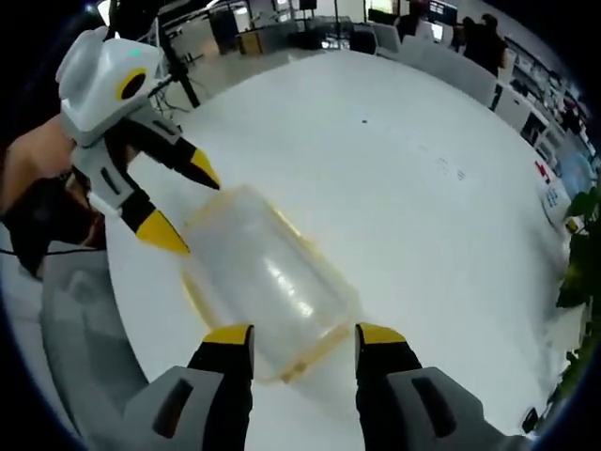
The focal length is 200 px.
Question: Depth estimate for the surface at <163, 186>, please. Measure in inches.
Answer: 12.9 in.

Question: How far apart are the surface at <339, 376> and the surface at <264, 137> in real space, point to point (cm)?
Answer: 38.8 cm.

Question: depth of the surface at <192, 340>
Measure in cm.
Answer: 19.5 cm.

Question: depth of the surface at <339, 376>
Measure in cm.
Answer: 16.6 cm.

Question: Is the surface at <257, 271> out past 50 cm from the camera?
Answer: No.

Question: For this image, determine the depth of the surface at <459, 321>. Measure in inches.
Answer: 6.6 in.

